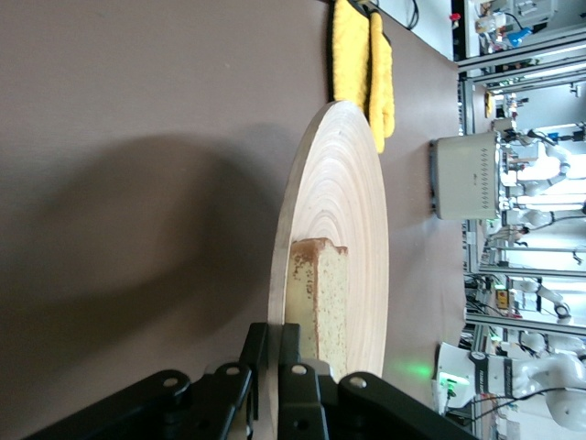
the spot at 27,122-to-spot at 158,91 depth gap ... 2.7 in.
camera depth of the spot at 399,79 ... 31.0 in.
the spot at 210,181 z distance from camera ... 11.9 in.
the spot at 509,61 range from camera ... 54.0 in.
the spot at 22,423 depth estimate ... 7.4 in.
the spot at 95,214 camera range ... 8.6 in.
